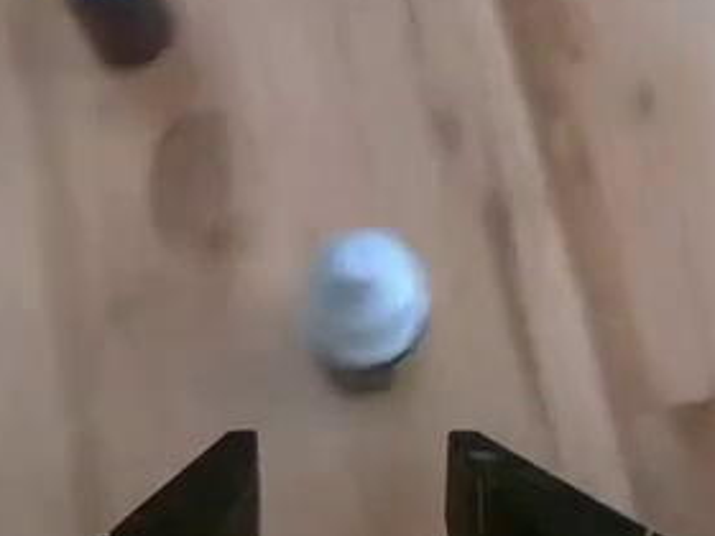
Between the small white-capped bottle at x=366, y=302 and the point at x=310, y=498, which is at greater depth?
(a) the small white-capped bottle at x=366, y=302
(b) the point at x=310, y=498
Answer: (b) the point at x=310, y=498
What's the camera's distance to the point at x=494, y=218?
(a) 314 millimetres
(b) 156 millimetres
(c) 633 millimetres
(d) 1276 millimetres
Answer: (b) 156 millimetres
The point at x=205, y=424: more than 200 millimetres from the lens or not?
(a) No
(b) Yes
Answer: (a) No
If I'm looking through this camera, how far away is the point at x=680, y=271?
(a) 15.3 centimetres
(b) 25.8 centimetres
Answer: (a) 15.3 centimetres
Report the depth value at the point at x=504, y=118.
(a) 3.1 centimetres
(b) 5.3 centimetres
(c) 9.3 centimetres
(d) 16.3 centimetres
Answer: (d) 16.3 centimetres
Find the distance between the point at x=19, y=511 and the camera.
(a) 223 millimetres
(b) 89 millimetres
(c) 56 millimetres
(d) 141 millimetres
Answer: (d) 141 millimetres
